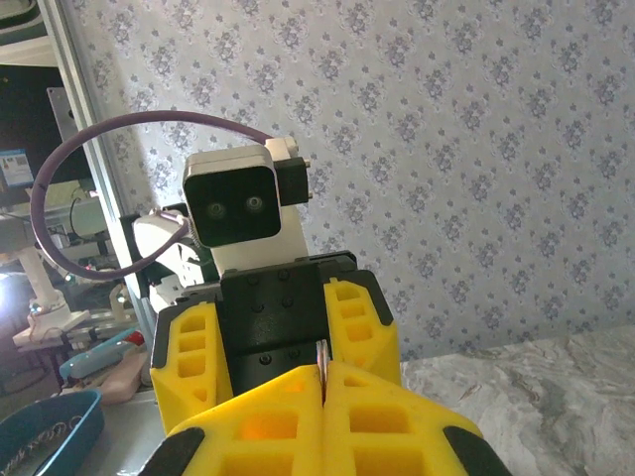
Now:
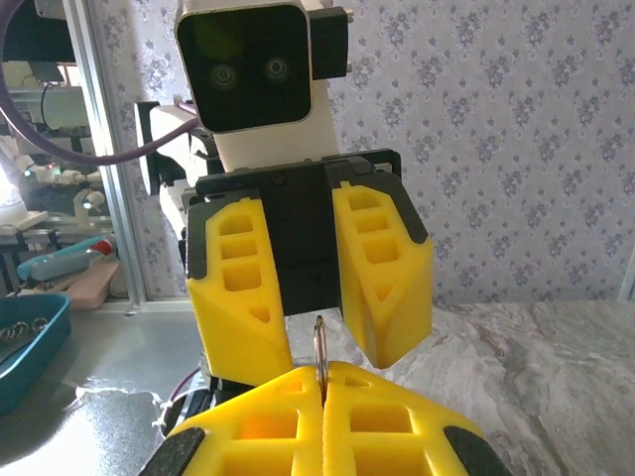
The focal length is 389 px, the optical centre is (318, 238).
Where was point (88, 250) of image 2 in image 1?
[122, 343]
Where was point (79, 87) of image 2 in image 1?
[97, 198]
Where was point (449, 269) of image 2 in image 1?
[471, 313]
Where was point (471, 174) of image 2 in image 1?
[471, 214]
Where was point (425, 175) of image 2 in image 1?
[424, 223]
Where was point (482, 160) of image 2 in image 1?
[478, 199]
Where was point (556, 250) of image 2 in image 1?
[580, 277]
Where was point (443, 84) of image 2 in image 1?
[422, 137]
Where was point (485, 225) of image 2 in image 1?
[498, 262]
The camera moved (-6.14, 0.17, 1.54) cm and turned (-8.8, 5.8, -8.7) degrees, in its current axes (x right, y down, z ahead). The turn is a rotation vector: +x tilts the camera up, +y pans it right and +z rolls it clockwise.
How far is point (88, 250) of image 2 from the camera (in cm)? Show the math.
Same point in image 1: (122, 343)
Lens distortion: small
Without the rotation = (122, 343) rotated by (8.8, -5.8, 8.7) degrees = (66, 251)
Disparity in x = 66 − 88 = -22 px
Pixels from centre = 66 − 318 = -252 px
Depth = (focal length × move right − pixels from centre × move ahead) / disparity = (389 × (-6.14) − (-252) × 1.54) / (-22) = (-2388.46 − (-388.08)) / (-22) = -2000.38 / (-22) = 90.9 cm
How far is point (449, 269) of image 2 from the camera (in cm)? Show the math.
Same point in image 1: (471, 313)
Lens distortion: small
Without the rotation = (471, 313) rotated by (8.8, -5.8, 8.7) degrees = (417, 269)
Disparity in x = 417 − 449 = -32 px
Pixels from centre = 417 − 318 = 99 px
Depth = (focal length × move right − pixels from centre × move ahead) / disparity = (389 × (-6.14) − 99 × 1.54) / (-32) = (-2388.46 − 152.46) / (-32) = -2540.92 / (-32) = 79.4 cm
